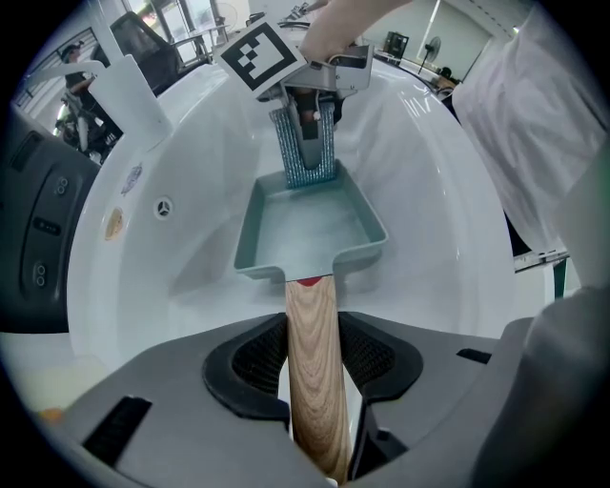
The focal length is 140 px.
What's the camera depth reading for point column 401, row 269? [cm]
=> 17.5
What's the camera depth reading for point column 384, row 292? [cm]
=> 17.0
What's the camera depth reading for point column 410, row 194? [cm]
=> 19.8
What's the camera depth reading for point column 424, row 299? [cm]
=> 15.3
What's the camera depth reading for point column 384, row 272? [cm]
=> 18.0
